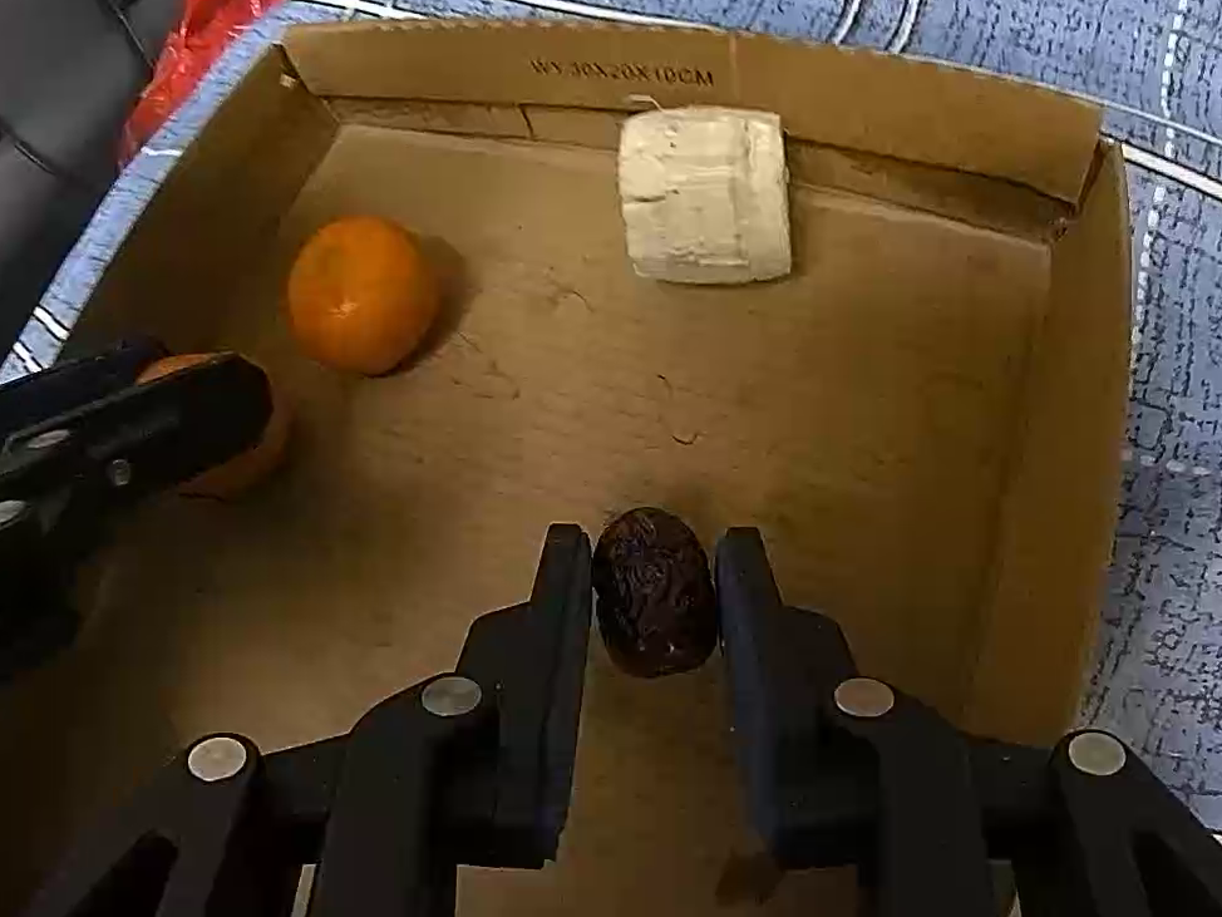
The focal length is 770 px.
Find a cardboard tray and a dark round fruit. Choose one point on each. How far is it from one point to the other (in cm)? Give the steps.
Cardboard tray: pixel (908, 408), depth ~ 13.9 cm
Dark round fruit: pixel (651, 571), depth ~ 11.6 cm
Difference across the image ~ 5.4 cm
Depth difference = 13.9 - 11.6 = 2.3 cm
Distance = sqrt(difference across the image**2 + depth difference**2) = sqrt(5.4**2 + 2.3**2) = 5.9 cm
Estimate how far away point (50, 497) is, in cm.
8.2
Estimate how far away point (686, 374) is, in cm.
15.1
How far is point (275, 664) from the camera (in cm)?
13.9
